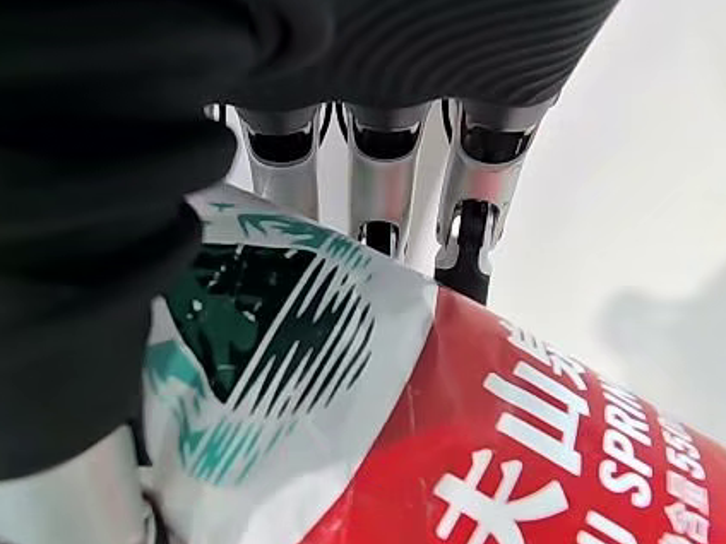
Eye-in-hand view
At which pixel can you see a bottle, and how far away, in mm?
(529, 507), 81 mm
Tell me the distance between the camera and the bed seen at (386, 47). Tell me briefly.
No bed in view, so I can't say.
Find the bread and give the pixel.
I can't tell, because I don't see any bread.
